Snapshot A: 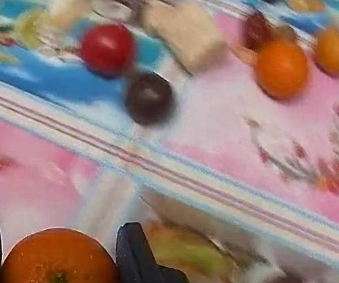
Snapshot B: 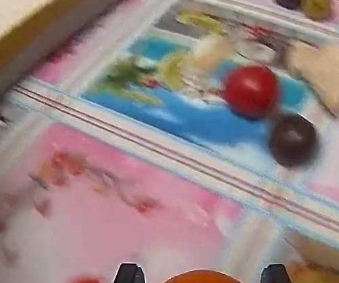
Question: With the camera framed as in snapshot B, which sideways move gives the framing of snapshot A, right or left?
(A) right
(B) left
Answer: A

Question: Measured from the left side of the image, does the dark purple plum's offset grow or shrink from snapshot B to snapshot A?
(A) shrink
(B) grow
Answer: A

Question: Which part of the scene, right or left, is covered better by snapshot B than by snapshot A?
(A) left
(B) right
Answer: A

